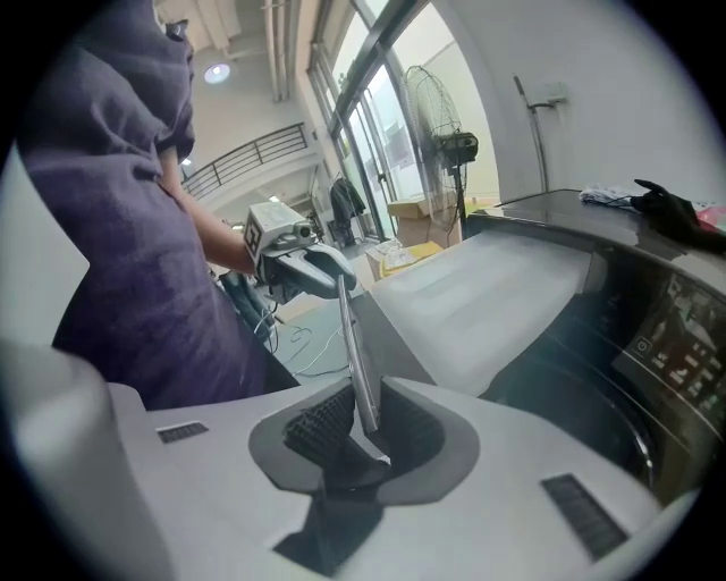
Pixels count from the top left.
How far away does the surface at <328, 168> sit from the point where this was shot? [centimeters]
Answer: Depth: 346.9 cm.
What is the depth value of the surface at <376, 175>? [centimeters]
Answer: Around 245.2 cm.
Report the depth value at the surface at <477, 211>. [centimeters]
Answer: Approximately 25.9 cm.
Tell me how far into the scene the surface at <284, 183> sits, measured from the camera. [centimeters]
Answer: About 406.4 cm from the camera.
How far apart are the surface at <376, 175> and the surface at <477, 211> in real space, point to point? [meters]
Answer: Roughly 2.806 m in a straight line.
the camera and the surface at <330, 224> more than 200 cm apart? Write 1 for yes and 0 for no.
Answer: 1
